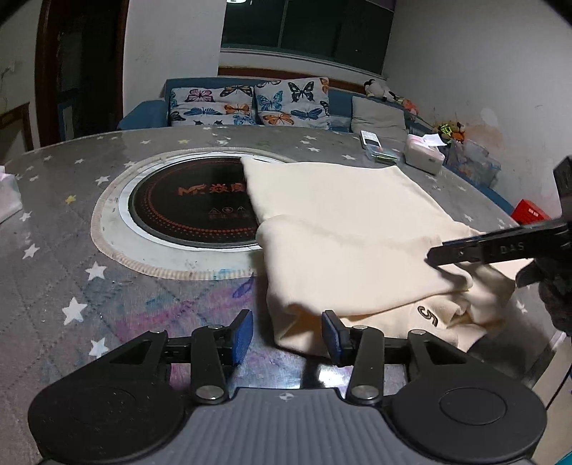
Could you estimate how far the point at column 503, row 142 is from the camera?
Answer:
It's about 151.2 centimeters away.
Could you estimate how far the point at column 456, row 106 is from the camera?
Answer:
It's about 186.5 centimeters away.
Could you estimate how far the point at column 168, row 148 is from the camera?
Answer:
It's about 41.3 centimeters away.
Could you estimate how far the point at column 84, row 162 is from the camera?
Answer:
It's about 34.6 centimeters away.
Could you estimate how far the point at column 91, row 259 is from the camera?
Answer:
It's about 18.9 centimeters away.
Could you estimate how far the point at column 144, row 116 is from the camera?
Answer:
It's about 114.1 centimeters away.
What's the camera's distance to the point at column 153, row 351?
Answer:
It's roughly 7.8 centimeters from the lens.
